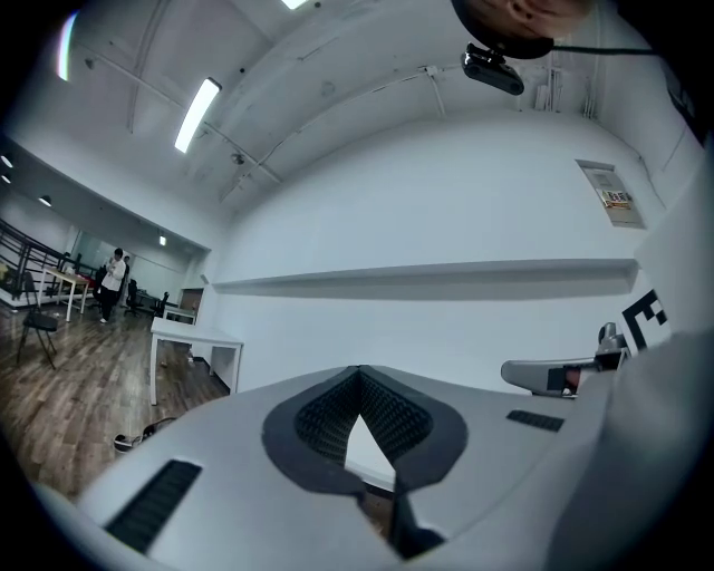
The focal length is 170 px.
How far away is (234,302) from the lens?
2248mm

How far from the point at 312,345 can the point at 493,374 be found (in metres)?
1.212

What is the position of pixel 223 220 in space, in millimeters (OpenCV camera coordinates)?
(-2993, -1445, 3056)

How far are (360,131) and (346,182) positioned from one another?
2.773ft

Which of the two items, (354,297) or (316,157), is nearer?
(354,297)

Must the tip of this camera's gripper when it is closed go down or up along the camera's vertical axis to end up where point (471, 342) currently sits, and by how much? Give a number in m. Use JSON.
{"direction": "down", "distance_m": 0.257}

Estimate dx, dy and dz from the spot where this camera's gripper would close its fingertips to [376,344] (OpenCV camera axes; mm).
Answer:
(112, 325, 922)

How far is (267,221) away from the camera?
2.132 metres

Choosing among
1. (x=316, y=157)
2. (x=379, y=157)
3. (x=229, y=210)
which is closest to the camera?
(x=379, y=157)

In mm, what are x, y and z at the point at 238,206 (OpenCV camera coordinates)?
(-2689, -1759, 3139)

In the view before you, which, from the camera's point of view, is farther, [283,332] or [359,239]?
[283,332]

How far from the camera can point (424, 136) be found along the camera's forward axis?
3.953 feet

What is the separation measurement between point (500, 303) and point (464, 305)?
201mm

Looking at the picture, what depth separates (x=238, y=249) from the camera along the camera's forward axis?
95.71 inches

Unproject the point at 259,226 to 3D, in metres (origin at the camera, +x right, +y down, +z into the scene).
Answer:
(-1.451, -0.856, 2.218)

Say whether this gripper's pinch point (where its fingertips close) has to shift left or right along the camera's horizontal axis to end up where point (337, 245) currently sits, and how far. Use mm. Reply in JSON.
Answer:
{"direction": "left", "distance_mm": 160}

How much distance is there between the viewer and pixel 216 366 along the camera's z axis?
6.447ft

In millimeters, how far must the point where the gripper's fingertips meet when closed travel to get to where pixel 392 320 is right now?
966

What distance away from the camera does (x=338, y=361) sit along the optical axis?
111.3cm

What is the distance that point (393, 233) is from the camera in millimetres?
1039

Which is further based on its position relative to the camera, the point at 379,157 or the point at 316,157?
the point at 316,157

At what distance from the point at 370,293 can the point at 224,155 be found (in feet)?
10.950

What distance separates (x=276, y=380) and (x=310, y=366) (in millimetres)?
476

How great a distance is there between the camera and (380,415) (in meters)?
0.079

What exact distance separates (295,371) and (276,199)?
2.386 meters

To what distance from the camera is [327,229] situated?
4.521 ft

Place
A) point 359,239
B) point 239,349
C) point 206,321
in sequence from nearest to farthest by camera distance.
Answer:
point 359,239
point 239,349
point 206,321
